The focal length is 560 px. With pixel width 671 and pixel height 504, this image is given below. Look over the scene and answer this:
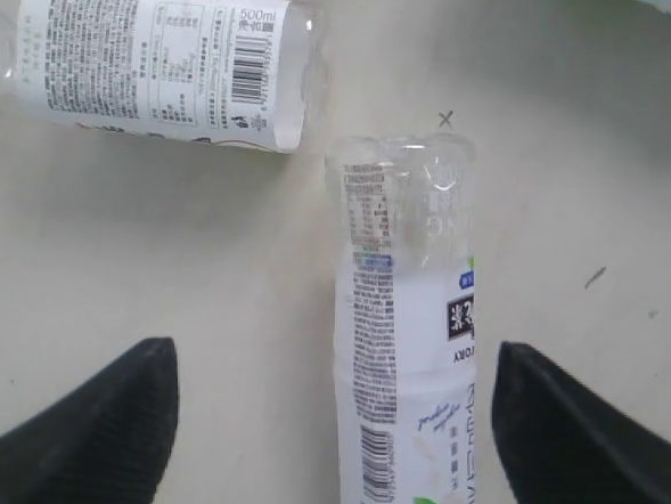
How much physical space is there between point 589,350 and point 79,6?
278 millimetres

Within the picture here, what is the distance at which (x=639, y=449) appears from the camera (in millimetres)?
79

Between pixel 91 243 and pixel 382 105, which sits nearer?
pixel 382 105

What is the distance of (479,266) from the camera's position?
0.924 feet

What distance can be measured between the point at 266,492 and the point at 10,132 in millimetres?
237

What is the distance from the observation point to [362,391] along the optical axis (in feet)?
0.773

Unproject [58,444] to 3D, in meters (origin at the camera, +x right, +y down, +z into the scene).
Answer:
(-0.037, 0.026, 0.077)

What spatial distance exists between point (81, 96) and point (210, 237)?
95 mm

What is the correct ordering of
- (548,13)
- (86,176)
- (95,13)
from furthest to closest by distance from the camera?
(86,176), (548,13), (95,13)

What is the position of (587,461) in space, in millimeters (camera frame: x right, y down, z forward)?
(36, 30, 83)

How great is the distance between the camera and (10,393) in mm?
323

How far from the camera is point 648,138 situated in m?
0.264

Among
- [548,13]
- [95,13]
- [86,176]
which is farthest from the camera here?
[86,176]

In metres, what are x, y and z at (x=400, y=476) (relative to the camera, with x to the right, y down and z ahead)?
(0.027, 0.092, 0.236)

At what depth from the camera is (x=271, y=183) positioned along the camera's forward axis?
0.288 metres

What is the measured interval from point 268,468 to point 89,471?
244 mm

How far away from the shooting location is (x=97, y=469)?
0.084 m

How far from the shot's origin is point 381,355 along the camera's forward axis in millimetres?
229

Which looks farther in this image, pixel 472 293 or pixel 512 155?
pixel 512 155

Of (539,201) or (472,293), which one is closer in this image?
(472,293)

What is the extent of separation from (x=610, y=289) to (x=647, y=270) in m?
0.019

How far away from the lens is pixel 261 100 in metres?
0.221

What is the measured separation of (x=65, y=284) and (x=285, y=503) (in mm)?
169
